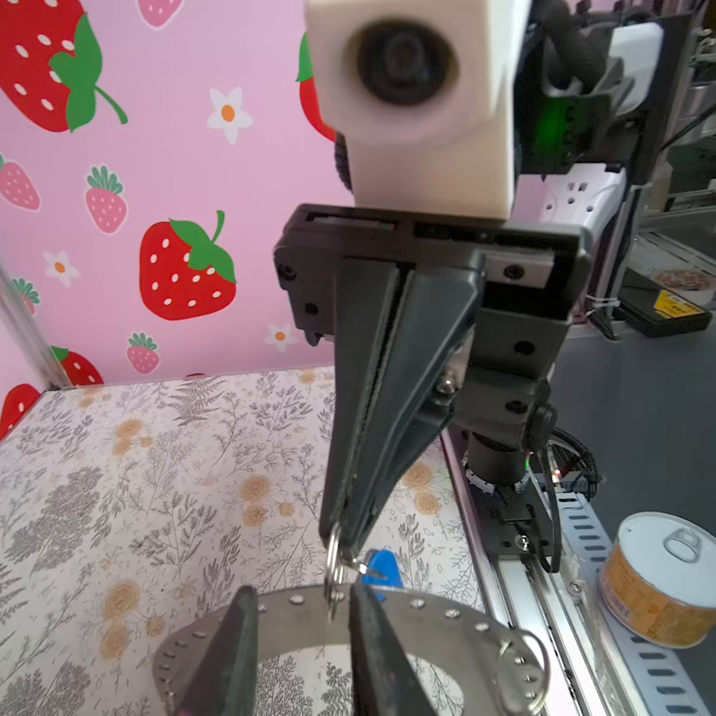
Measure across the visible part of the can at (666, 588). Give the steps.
True size ≈ 9.5 cm
Edges: (642, 637), (698, 526)
Apparent size = √((698 - 642)² + (637 - 526)²) = 124 px
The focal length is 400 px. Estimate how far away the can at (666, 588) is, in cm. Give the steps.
Distance = focal length · true size / apparent size = 400 · 9.5 / 124 = 30.6 cm
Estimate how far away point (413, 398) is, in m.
0.112
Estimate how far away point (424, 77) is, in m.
0.081
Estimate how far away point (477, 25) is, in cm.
7.0
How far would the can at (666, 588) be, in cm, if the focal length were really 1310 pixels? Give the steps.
Distance = focal length · true size / apparent size = 1310 · 9.5 / 124 = 100.4 cm
